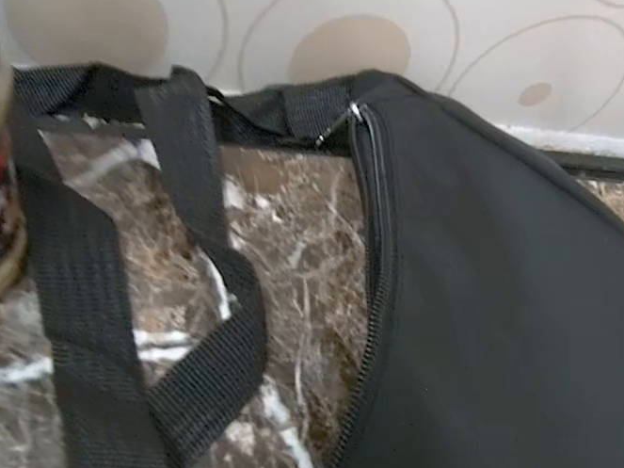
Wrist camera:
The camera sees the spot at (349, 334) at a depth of twenty-two centimetres.
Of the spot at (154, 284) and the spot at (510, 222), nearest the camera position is the spot at (154, 284).
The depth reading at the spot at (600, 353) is twenty-three centimetres.
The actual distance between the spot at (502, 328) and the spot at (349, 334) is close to five centimetres.
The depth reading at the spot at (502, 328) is twenty-two centimetres.
